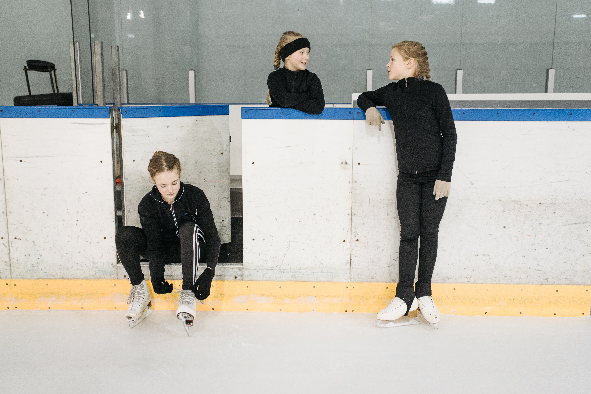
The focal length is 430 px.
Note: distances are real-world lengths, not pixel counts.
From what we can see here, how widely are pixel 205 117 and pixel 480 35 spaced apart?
4.86 metres

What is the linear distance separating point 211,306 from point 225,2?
5134mm

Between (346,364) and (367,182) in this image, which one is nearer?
(346,364)

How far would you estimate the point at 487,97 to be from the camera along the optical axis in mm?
4961

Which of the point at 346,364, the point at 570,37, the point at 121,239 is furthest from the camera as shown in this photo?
the point at 570,37

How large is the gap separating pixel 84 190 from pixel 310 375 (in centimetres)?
136

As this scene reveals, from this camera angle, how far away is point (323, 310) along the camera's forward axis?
2090 mm

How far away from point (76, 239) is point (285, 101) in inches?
47.7

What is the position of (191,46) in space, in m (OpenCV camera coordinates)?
(-1.46, -2.11, 6.06)

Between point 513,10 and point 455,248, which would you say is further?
point 513,10

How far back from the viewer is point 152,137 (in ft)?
7.10

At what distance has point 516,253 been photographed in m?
2.03

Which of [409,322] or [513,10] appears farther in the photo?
[513,10]

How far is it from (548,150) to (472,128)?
356 mm

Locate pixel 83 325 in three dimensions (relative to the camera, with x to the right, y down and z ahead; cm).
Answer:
(-94, 57, 191)

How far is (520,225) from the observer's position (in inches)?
79.4

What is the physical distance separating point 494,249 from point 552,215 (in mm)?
306

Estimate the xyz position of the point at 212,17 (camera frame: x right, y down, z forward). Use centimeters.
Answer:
(-116, -252, 606)

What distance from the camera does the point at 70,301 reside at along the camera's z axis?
6.89 feet

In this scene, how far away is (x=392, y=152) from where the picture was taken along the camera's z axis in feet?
6.52

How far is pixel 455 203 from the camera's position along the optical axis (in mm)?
2018

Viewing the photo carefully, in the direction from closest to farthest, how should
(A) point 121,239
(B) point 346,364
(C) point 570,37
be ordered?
(B) point 346,364 → (A) point 121,239 → (C) point 570,37

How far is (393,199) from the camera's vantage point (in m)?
2.02
